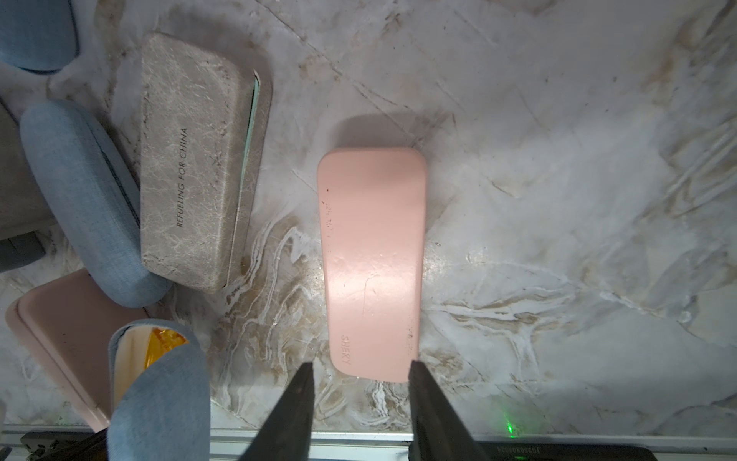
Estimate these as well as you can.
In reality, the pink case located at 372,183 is sixty-seven millimetres wide.
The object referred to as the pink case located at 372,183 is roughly one hundred fifty-nine millimetres long.
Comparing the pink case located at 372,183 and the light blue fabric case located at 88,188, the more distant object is the light blue fabric case.
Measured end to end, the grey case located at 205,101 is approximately one hundred fifty-seven millimetres.
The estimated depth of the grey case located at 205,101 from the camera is one hundred fifty-seven millimetres.
